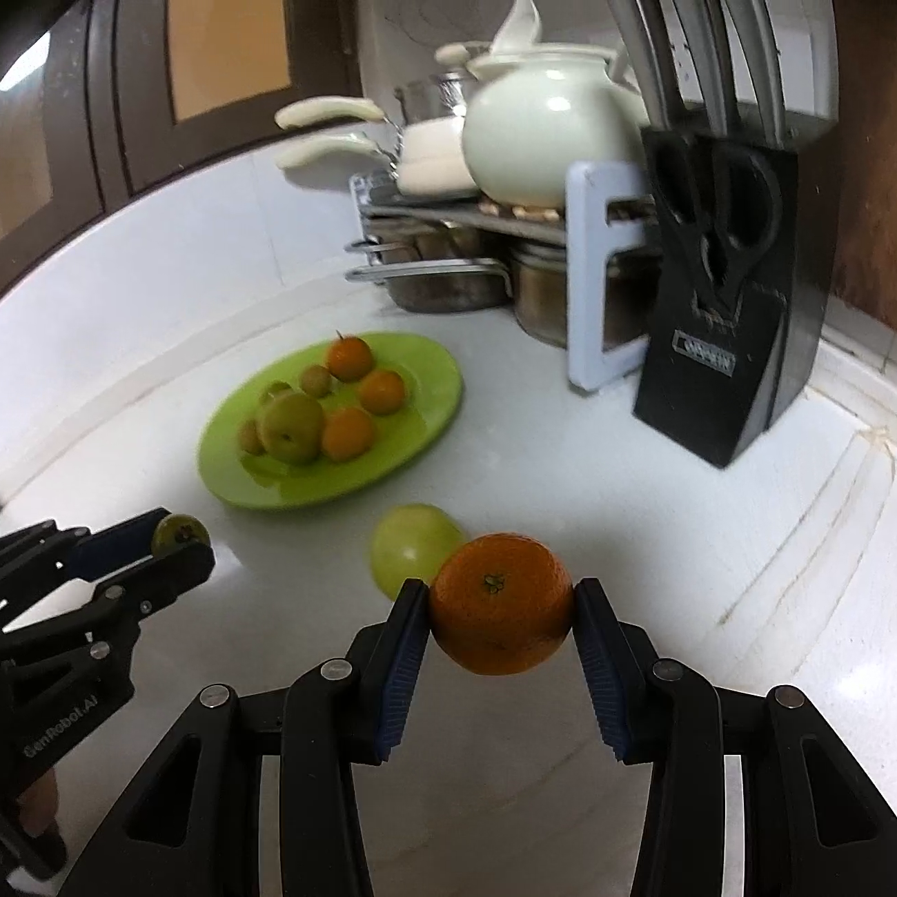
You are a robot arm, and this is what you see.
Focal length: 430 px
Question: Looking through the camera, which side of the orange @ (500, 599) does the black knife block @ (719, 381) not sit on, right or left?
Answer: Left.

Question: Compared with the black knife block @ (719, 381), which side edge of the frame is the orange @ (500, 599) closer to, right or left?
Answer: Left.

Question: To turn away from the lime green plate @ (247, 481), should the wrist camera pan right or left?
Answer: Right.

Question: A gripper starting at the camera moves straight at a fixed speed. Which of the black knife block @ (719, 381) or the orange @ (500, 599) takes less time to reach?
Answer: The orange.

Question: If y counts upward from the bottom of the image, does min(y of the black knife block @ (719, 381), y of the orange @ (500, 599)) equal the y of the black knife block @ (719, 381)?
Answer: No.

